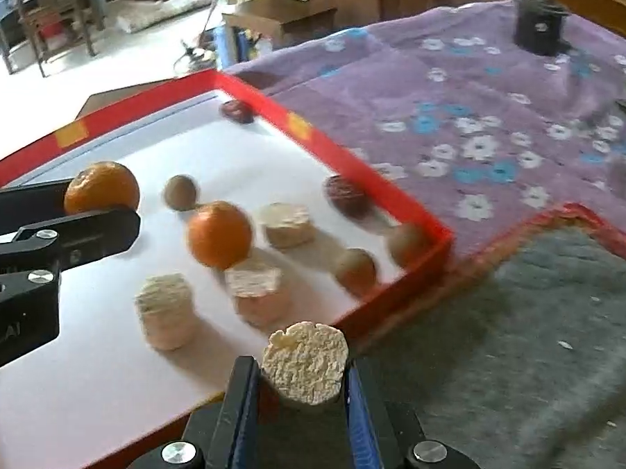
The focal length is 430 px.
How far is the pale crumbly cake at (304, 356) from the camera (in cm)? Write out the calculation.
True size ≈ 2.4 cm
Opposite edges: (293, 404), (313, 322)
Size in the image = sqrt((313 - 293)^2 + (404 - 322)^2) = 84 px
Depth = focal length * true size / size in the image = 430 * 2.4 / 84 = 12.3 cm
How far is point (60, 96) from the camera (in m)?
2.079
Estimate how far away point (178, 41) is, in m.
2.367
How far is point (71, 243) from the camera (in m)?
0.131
